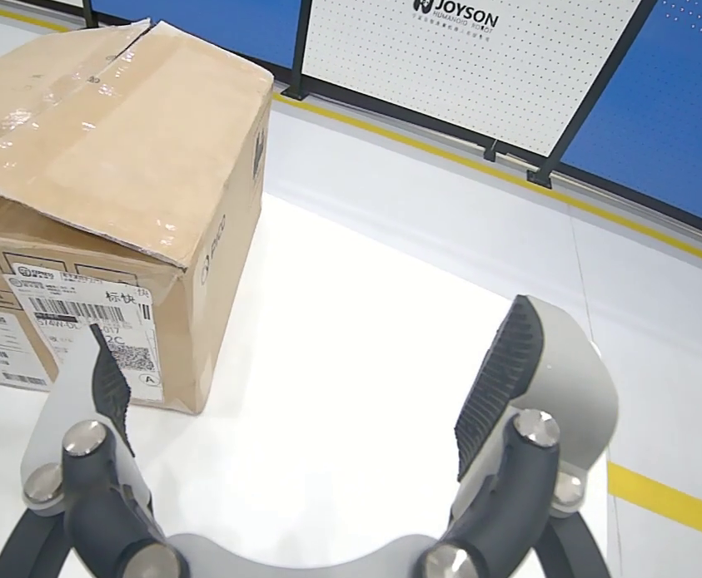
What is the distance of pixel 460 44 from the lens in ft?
6.672

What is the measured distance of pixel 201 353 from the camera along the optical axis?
0.287 meters

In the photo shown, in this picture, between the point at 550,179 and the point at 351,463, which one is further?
the point at 550,179

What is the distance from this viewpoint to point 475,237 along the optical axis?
1713mm

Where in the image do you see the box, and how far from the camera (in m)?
(49,196), 0.202 m

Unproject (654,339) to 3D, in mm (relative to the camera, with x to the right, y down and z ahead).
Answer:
(1123, 194, 1548)

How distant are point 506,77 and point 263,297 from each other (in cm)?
217.3

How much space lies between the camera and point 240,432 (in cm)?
32.3

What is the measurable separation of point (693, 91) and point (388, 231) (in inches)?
65.31

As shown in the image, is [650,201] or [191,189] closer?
[191,189]

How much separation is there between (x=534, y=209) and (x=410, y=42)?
107.5cm

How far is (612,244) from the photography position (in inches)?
76.52

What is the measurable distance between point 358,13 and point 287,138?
80.3cm

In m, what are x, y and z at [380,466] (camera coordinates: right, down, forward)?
(0.022, 0.145, 0.332)

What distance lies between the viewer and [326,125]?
210.9 cm

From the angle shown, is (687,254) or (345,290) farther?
(687,254)

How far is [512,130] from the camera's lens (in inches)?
87.56

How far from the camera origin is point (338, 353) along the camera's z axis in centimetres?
39.6
